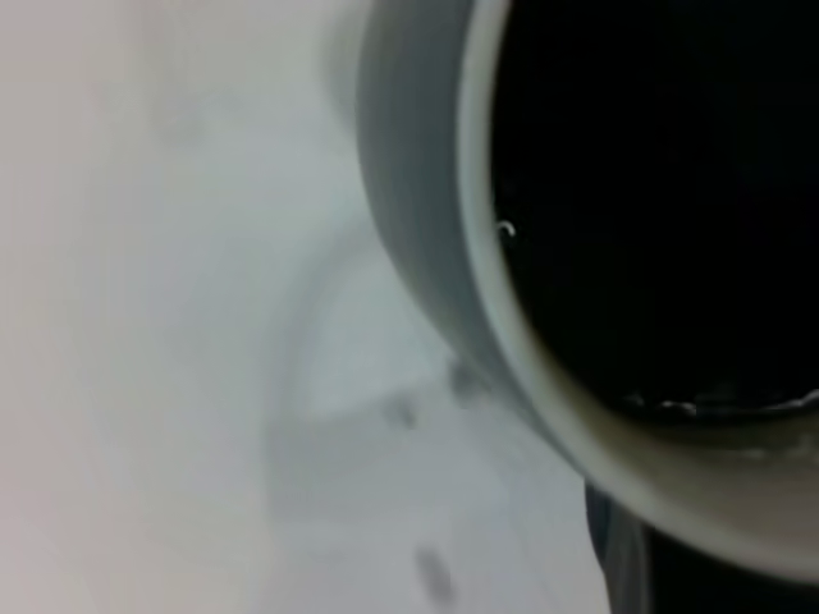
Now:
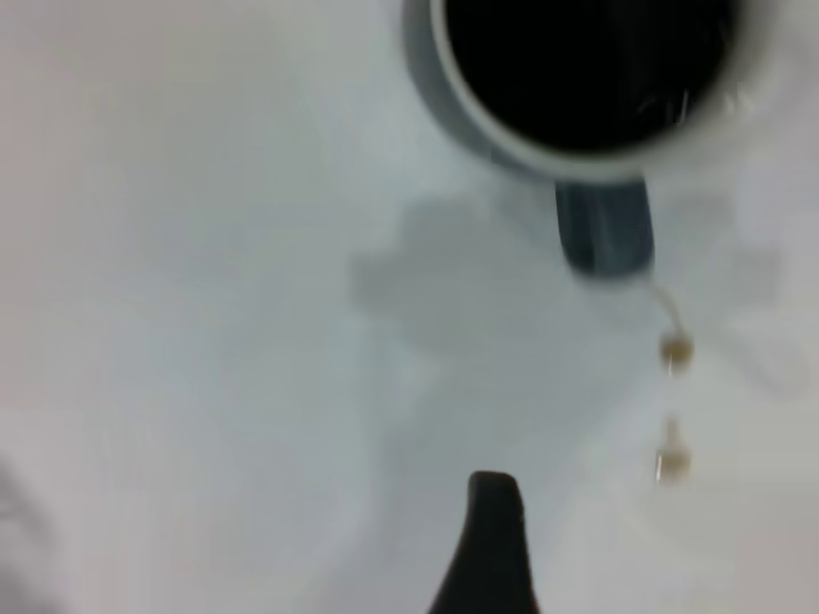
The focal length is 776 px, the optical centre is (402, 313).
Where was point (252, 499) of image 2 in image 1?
out of view
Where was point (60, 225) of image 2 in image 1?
out of view
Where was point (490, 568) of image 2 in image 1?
on the gripper
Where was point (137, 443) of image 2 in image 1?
out of view
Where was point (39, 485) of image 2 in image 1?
out of view
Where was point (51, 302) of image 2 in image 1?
out of view
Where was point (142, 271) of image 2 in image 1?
out of view
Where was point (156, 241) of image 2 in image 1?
out of view
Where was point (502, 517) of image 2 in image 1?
on the gripper
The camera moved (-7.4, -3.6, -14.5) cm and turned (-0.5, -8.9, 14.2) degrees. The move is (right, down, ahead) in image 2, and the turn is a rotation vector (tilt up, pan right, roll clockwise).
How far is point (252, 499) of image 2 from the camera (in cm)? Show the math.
Same point in image 1: out of view, so can't triangulate
Depth by eye ≈ 33.7 cm
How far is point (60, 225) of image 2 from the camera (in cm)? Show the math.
Same point in image 1: out of view, so can't triangulate
Depth by eye ≈ 29.9 cm
